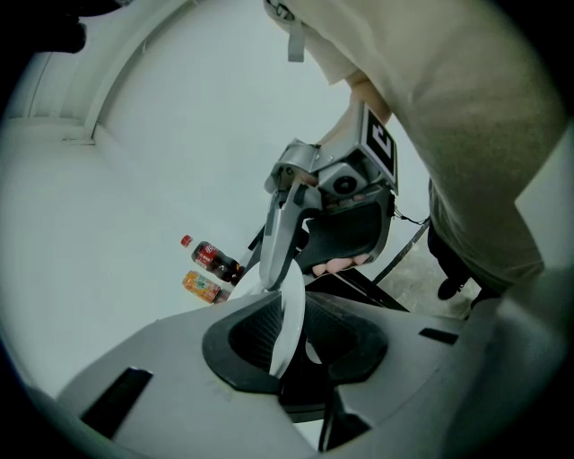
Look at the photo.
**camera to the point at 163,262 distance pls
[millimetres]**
457 mm

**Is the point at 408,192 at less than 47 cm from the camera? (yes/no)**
no

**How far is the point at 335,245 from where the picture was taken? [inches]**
4.7 in

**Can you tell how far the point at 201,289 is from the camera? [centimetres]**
34.0 cm

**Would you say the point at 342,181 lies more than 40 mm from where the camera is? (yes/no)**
yes

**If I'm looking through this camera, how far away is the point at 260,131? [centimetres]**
57.7 cm

